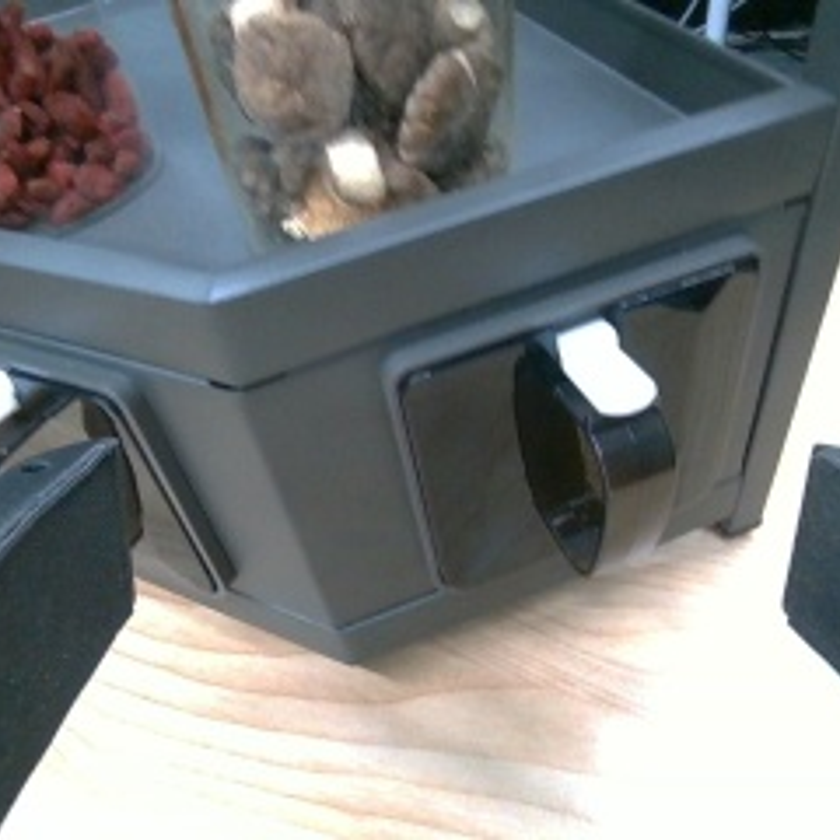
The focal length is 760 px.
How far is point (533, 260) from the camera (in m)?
0.144
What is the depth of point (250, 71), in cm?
13.0
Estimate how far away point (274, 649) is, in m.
0.251
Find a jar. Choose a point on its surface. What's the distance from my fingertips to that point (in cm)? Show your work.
Where the fingertips would meet: at (450, 464), depth: about 11.2 cm
Jar: at (351, 89), depth: about 13.0 cm
Ahead = object depth - fingertip depth = 13.0 - 11.2 = 1.8 cm
Right of the fingertips: about -1.5 cm
Down from the fingertips: about -6.3 cm
Straight-line distance = sqrt(ahead^2 + right^2 + down^2) = sqrt(1.8^2 + (-1.5)^2 + (-6.3)^2) = 6.7 cm
